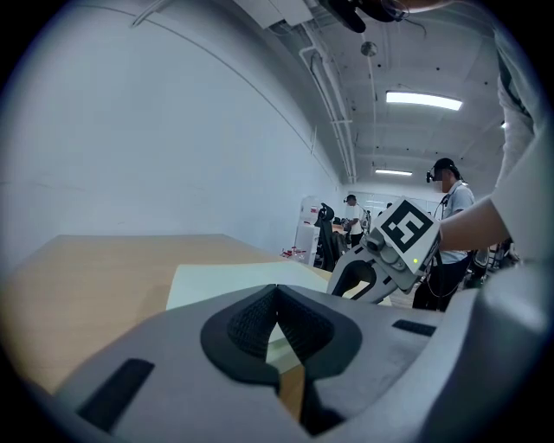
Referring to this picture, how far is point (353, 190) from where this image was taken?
5.014 metres

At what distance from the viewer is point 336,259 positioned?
1.329 meters

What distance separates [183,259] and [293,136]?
1.907 m

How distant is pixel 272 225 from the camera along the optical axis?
5.133 ft

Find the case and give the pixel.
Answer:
(225, 278)

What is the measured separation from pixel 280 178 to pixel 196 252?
50.77 inches

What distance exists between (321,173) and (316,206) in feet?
4.030

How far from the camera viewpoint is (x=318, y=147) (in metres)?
2.482

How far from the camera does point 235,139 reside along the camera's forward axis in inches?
37.42

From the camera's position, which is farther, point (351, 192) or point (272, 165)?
point (351, 192)

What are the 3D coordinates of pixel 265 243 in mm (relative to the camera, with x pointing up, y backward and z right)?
(-251, -1500, -131)

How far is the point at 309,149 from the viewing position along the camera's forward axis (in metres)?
2.118

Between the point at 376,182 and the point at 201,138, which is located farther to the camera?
the point at 376,182

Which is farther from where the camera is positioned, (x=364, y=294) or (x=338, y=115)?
(x=338, y=115)

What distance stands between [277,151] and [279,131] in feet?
0.889

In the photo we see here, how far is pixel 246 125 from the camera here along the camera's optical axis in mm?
996

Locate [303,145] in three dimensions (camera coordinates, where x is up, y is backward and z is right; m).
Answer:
(1.242, -1.929, 0.436)

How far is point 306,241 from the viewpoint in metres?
2.069
